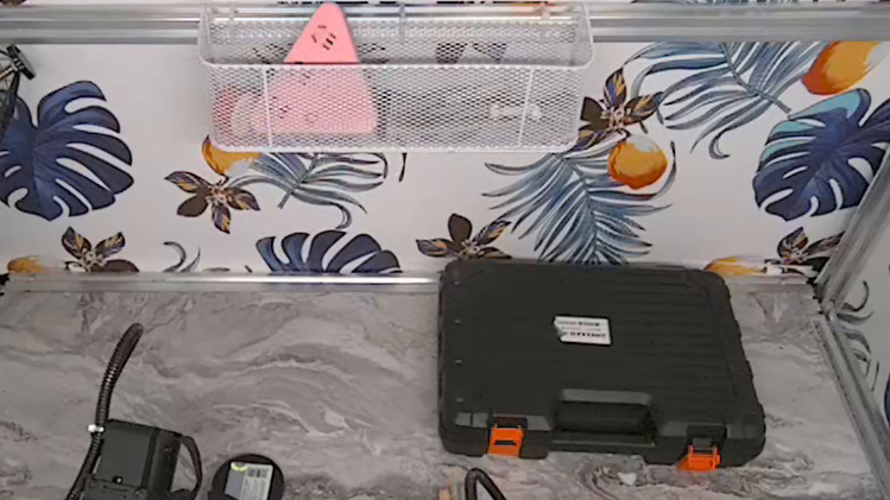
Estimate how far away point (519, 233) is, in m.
1.23
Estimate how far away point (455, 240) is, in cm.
123.4
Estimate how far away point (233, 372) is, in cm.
114.3
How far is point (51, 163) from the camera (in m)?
1.14
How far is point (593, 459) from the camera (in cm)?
106.7
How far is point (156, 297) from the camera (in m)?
1.23
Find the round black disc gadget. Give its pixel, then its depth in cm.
(248, 487), 101.3 cm
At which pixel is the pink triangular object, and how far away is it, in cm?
(323, 74), 94.1 cm
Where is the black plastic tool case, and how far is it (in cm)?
(626, 361), 106.5 cm
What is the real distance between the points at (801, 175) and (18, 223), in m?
1.04
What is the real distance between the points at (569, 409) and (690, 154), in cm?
37.2
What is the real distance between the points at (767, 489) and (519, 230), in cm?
46.1
